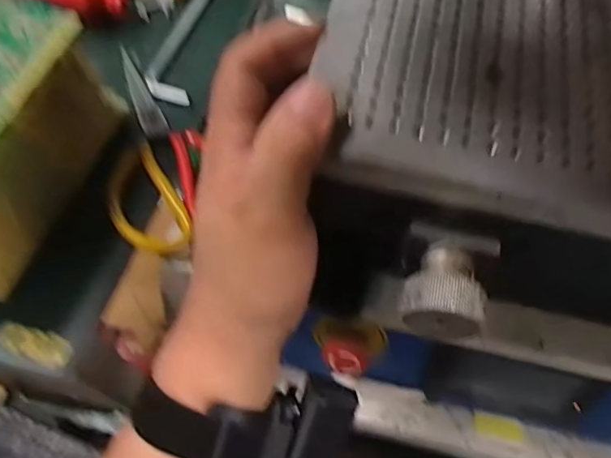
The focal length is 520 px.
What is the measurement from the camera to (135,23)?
48.3 cm

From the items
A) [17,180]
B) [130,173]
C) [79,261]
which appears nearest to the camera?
[17,180]

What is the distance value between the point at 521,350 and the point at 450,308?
191 millimetres

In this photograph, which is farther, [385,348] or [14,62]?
[385,348]

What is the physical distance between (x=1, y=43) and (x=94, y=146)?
9.1 cm

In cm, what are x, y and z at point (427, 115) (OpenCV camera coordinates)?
(5.1, -4.7, 21.5)

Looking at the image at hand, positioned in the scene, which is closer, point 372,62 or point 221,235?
point 221,235

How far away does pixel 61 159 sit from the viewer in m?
0.360

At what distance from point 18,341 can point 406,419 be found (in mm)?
325

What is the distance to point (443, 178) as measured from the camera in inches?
7.90

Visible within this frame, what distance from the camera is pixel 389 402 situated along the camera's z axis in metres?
0.479

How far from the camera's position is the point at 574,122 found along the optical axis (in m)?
0.214

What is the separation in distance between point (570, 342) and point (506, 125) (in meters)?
0.218

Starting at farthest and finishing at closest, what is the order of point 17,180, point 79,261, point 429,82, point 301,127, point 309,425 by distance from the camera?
point 79,261 > point 17,180 > point 309,425 > point 429,82 > point 301,127

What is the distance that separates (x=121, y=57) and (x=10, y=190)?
0.187 m

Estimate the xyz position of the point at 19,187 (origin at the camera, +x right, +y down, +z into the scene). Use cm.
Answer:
(-17.9, -2.6, 32.6)

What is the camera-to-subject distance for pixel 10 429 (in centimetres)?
72.6

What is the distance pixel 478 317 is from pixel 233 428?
0.383 ft

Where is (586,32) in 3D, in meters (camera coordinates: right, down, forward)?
(0.133, -0.093, 0.243)

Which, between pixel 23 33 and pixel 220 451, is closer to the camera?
pixel 220 451

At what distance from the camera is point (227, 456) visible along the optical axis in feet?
0.755

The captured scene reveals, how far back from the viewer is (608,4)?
0.831ft

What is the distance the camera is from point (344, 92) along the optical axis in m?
0.217
